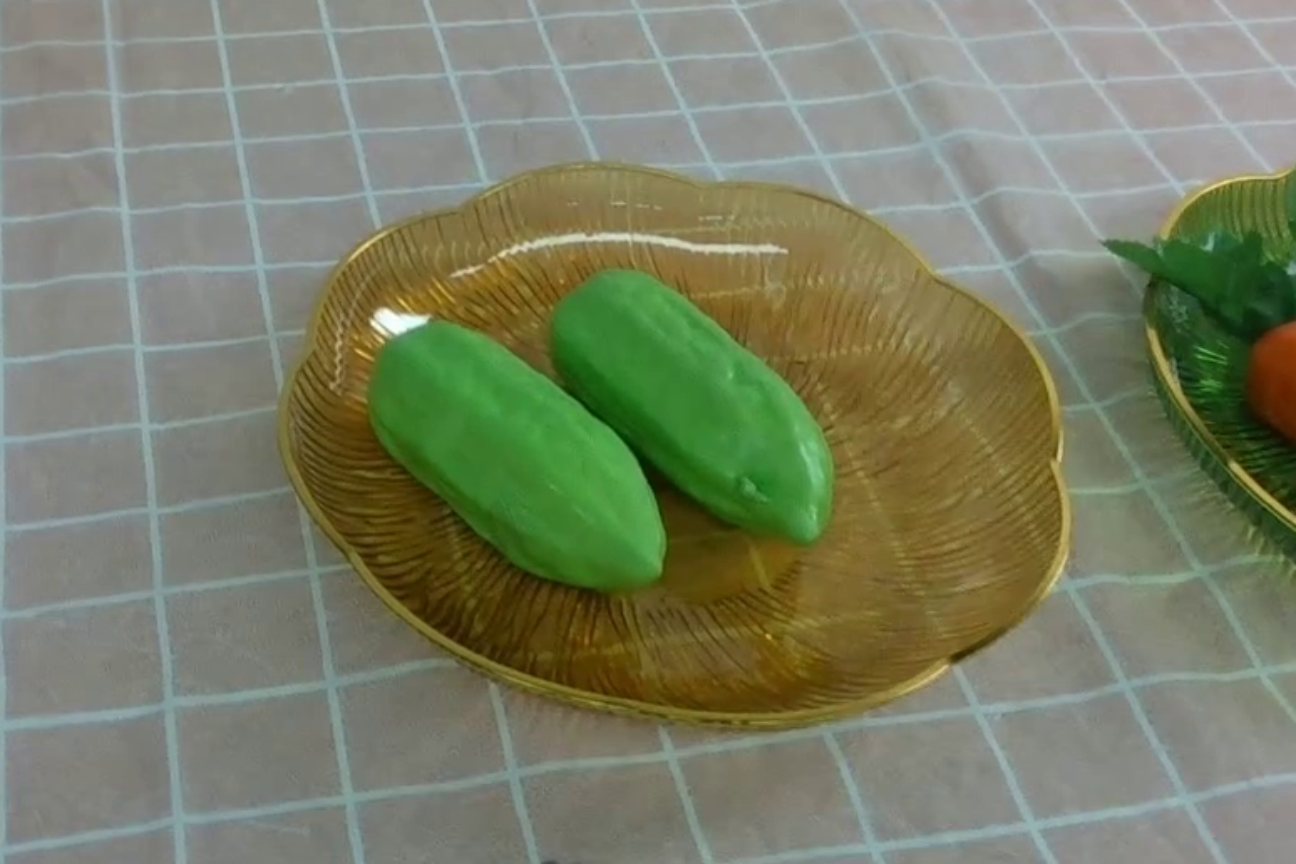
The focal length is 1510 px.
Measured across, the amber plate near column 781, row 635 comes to 9.7 in.
